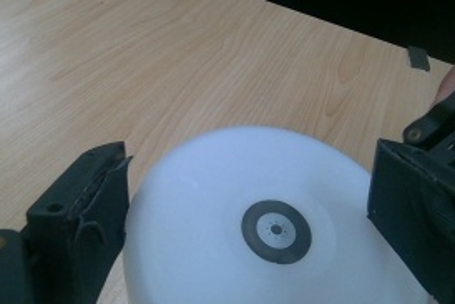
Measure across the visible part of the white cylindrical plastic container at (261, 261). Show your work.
True span ≈ 6.0 cm
Edge pixels: (128, 235), (379, 235)
Apparent span = 379 - 128 = 251 px
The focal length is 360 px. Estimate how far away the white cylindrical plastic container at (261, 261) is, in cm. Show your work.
Depth = focal length × true span / apparent span = 360 × 6.0 / 251 = 8.6 cm
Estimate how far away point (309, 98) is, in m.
0.337
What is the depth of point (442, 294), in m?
0.068
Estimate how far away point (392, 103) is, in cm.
34.9
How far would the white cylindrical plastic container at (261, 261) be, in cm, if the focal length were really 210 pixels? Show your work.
Depth = focal length × true span / apparent span = 210 × 6.0 / 251 = 5.0 cm
